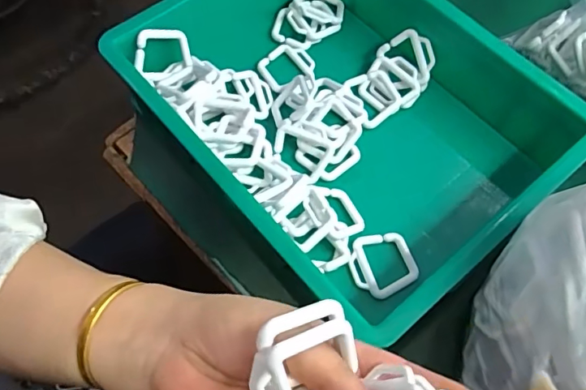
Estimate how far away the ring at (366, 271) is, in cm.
40.9
